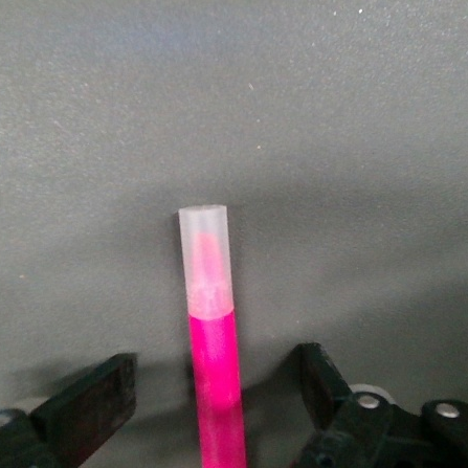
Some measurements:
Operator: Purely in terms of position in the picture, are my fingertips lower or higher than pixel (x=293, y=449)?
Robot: higher
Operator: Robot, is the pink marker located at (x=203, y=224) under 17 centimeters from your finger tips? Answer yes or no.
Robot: yes
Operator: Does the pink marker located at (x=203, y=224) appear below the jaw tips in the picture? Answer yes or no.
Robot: no
